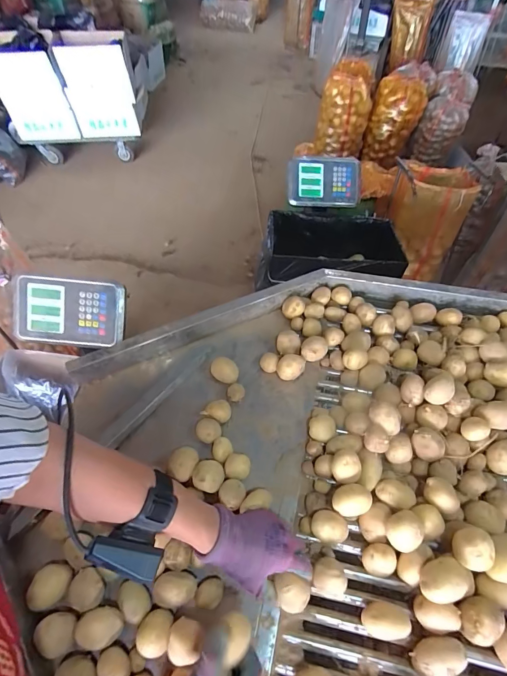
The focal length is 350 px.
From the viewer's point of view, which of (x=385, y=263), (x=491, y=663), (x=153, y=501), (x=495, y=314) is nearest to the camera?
(x=153, y=501)

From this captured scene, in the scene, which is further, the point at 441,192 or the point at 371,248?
the point at 441,192

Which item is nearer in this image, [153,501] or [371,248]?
[153,501]

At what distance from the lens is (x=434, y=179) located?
140.1cm

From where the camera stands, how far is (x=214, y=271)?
2263mm

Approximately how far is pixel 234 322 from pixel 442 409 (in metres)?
0.43

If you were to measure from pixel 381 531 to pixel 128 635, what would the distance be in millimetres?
362

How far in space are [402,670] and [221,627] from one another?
258 millimetres

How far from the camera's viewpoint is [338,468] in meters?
0.50

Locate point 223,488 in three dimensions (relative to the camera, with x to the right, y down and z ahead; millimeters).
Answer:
(-45, 235, 515)

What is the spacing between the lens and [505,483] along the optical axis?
0.52 metres

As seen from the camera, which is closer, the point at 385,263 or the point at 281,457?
the point at 281,457

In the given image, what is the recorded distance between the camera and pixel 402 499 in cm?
47.8

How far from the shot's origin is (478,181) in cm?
129.2

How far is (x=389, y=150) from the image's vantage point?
230.8cm

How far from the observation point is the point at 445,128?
218.8 centimetres

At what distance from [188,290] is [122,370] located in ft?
4.60

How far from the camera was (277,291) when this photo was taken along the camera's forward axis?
0.77 metres

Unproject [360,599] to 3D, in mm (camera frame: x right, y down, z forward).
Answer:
(147, 364, 441)

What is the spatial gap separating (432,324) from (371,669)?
618mm

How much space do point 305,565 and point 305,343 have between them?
0.38 meters

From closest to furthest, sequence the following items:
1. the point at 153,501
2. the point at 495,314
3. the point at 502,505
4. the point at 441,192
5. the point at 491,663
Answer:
the point at 153,501 < the point at 491,663 < the point at 502,505 < the point at 495,314 < the point at 441,192

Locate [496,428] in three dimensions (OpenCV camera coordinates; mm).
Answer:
(390, 151, 535)
